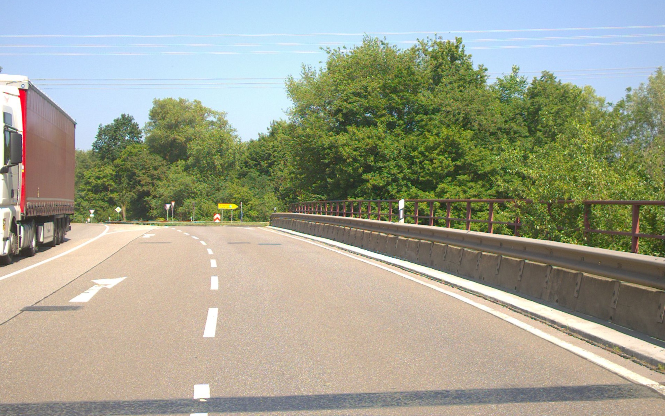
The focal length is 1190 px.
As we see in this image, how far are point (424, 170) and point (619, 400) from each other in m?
52.5

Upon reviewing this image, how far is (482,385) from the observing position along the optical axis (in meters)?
9.14

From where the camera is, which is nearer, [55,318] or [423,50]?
[55,318]

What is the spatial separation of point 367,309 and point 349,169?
47.5 metres

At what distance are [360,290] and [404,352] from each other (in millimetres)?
6918

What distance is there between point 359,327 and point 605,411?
5166mm

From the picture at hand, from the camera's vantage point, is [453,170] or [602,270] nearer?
[602,270]

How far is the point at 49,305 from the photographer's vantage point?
50.5 ft

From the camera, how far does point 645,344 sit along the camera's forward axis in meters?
11.1

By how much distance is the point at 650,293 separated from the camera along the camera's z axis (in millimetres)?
11661

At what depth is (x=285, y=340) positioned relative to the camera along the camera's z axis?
1189 cm

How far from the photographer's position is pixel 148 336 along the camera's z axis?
12.2 m

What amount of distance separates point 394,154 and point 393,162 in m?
0.90

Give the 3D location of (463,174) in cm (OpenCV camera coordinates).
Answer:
(692, -153, 6184)

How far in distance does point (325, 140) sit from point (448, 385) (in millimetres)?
55165

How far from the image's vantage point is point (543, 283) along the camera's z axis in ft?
51.6

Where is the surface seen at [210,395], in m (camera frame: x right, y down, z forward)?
(-0.88, 1.40, 8.70)

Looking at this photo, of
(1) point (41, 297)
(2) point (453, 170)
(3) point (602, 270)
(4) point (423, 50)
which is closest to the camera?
(3) point (602, 270)

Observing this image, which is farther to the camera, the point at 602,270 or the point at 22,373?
the point at 602,270

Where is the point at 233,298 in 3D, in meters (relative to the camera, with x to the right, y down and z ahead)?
(-1.34, 1.30, 16.39)

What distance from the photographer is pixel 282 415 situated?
8033 mm

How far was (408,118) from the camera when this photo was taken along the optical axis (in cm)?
6324

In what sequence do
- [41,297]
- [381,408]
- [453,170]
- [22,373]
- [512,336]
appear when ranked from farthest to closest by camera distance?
[453,170] → [41,297] → [512,336] → [22,373] → [381,408]
